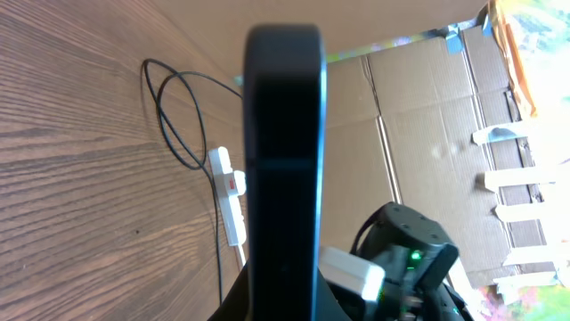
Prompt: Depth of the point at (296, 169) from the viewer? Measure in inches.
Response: 2.0 in.

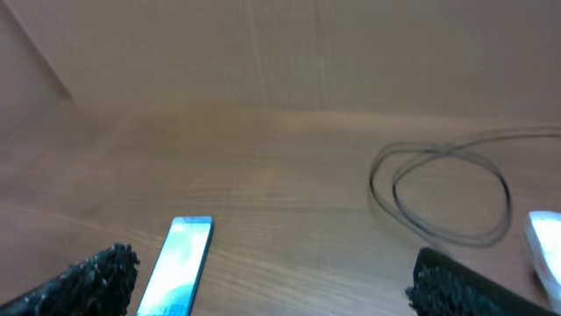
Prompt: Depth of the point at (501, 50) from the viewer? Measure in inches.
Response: 18.7 in.

